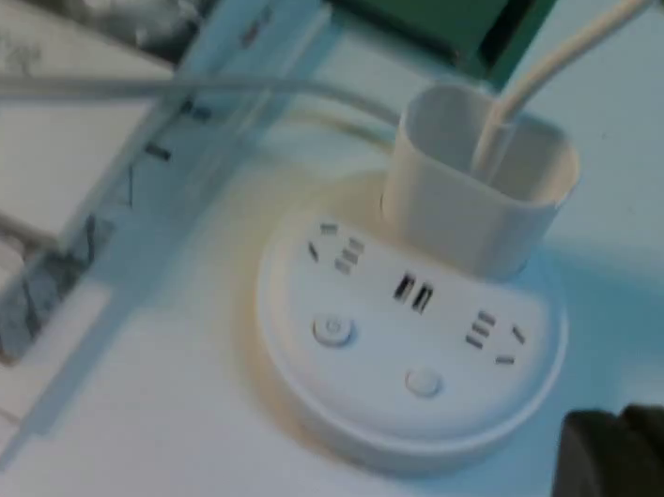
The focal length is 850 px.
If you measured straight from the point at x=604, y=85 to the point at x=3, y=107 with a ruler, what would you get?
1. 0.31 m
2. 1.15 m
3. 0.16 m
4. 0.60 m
1. 0.31 m
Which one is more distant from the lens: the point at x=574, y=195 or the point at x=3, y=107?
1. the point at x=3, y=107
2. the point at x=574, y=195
2. the point at x=574, y=195
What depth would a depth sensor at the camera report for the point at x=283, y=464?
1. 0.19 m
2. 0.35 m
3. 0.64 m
2. 0.35 m
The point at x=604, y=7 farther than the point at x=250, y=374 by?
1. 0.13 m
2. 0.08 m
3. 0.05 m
1. 0.13 m
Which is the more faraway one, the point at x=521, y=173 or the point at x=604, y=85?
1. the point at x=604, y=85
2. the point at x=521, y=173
1. the point at x=604, y=85
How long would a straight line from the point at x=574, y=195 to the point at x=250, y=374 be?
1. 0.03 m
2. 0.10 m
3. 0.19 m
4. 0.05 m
3. 0.19 m
